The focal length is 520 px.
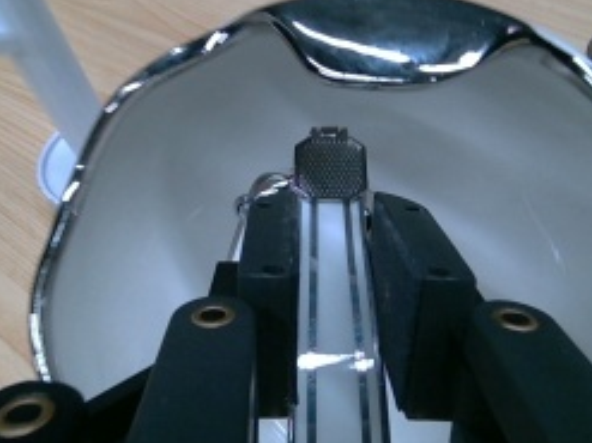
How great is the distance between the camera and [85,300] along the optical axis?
118 mm

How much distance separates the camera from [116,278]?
0.431 ft

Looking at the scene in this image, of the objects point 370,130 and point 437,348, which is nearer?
point 437,348

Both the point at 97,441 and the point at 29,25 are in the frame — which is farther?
the point at 29,25

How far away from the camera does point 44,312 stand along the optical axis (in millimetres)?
107

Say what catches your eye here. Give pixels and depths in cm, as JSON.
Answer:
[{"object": "thin metal strip", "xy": [331, 293], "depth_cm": 9.3}]

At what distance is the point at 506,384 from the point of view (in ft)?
0.202

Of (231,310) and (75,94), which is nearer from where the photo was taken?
(231,310)

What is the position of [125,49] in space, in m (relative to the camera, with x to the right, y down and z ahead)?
(-0.093, -0.095, 0.284)

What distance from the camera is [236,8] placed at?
292 millimetres

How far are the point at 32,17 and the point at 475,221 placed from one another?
0.484ft

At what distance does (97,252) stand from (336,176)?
0.060 meters

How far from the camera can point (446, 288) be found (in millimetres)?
75

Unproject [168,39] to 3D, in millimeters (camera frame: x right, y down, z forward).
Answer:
(-70, -100, 284)

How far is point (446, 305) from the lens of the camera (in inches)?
2.98

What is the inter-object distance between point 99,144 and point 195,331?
6.6 cm

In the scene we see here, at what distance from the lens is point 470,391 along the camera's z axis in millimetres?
74

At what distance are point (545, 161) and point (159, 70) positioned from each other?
0.287 ft
